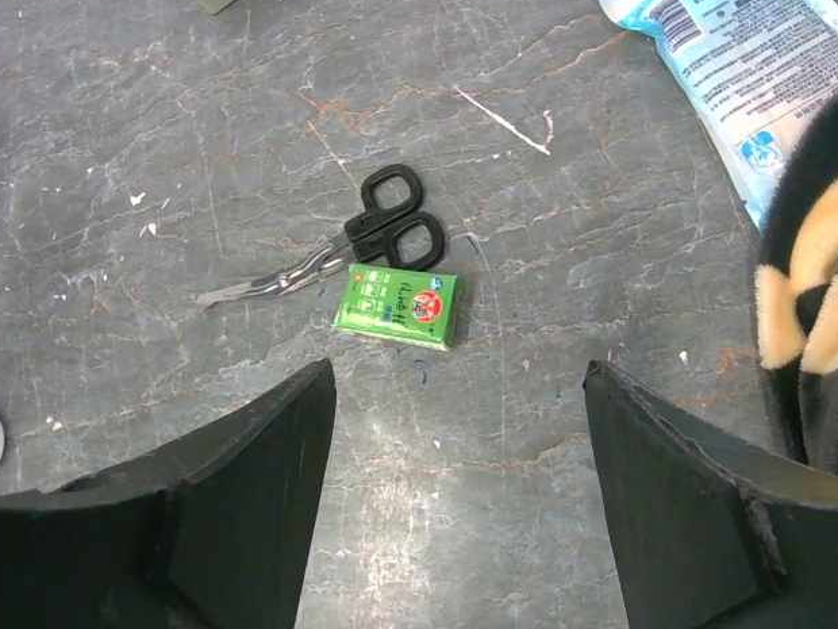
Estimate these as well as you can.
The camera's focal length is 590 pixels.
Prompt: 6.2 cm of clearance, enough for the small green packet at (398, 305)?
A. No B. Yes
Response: B

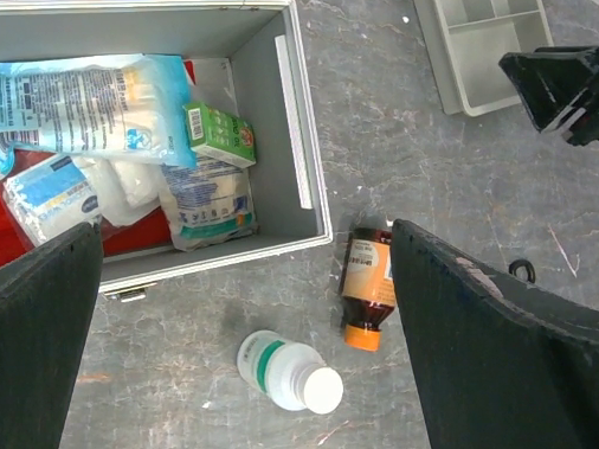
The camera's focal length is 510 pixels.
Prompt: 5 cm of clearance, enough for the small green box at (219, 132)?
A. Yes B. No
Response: A

